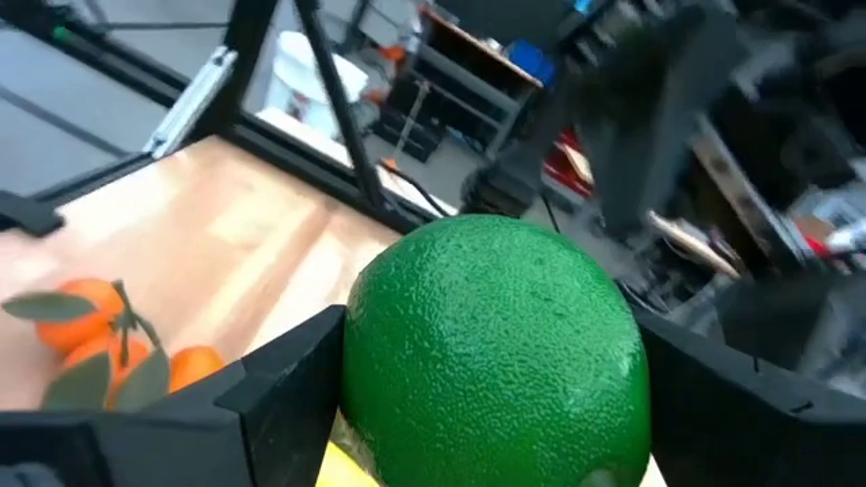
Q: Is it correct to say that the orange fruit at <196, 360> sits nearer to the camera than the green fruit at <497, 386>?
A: No
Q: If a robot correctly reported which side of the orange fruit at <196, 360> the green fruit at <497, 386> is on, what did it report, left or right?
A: Right
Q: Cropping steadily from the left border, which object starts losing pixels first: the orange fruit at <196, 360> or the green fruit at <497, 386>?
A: The orange fruit
